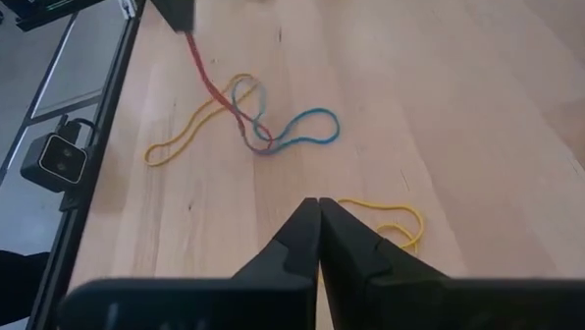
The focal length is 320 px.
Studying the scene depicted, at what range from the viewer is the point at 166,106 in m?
0.376

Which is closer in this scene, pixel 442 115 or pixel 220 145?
pixel 442 115

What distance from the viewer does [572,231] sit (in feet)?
0.646

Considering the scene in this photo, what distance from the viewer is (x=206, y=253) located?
0.854ft

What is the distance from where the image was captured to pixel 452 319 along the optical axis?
3.8 cm

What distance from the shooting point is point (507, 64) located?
272 millimetres

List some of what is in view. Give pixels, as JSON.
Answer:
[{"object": "teal-blue band", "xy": [305, 127]}]

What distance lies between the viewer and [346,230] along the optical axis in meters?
0.080

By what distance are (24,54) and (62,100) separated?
1101mm

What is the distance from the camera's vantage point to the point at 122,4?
1.730 feet

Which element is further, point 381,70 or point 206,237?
point 381,70

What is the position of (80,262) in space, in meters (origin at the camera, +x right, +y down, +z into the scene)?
(-0.197, 0.091, 0.292)

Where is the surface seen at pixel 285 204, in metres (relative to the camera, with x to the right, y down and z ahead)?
(-0.006, 0.033, 0.263)

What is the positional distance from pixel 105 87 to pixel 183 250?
0.974 ft

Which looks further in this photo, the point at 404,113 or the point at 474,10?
the point at 474,10

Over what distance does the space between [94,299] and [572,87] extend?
1.067 ft

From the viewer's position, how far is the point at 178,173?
0.315 meters

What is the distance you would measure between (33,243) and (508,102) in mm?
1942
